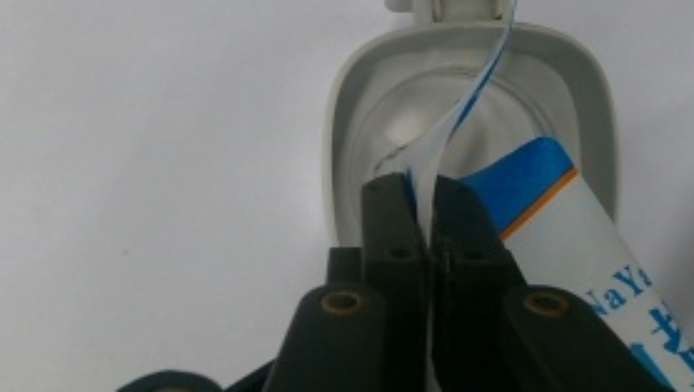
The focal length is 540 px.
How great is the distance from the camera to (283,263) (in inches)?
9.39

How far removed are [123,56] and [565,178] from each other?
0.190 m

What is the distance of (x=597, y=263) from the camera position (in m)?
0.124

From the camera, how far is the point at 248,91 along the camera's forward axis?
239 mm

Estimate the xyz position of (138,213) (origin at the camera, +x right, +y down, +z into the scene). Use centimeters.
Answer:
(-8.9, 0.8, 23.7)

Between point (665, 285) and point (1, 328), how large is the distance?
298mm

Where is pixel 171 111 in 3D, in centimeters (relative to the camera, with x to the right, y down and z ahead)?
(-7.4, -3.6, 23.8)

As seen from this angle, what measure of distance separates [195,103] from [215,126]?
1.3 centimetres

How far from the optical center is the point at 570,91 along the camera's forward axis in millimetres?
149

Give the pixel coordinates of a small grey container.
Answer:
(582, 96)

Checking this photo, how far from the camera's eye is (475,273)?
0.272 ft

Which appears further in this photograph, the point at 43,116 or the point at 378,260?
the point at 43,116

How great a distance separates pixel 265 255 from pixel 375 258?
0.520ft

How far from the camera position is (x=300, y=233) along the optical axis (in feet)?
0.784

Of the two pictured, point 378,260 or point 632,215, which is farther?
point 632,215

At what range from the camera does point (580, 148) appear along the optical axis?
152 mm

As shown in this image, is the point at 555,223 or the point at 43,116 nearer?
the point at 555,223

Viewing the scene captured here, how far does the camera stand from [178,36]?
0.782 ft
